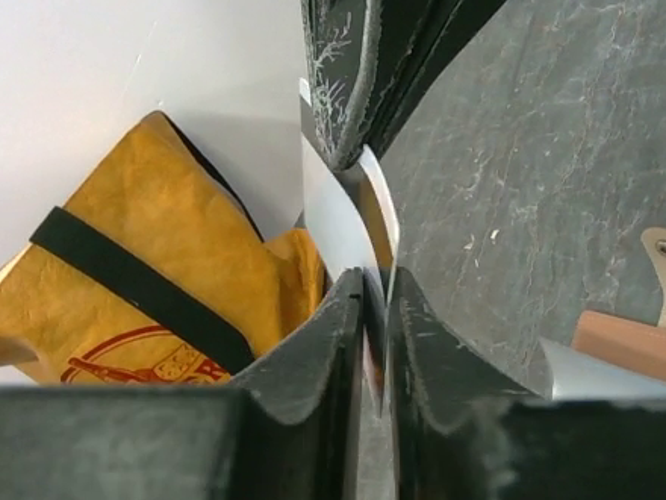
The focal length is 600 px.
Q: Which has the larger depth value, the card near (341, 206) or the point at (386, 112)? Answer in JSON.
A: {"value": "card near (341, 206)"}
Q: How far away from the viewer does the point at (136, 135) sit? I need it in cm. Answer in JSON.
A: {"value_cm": 52.3}
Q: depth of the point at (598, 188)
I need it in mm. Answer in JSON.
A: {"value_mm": 328}
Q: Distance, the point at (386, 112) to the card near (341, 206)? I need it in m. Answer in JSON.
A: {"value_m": 0.030}
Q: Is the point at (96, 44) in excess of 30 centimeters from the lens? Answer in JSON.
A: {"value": true}
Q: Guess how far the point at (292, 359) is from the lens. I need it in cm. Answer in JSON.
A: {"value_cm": 9.1}
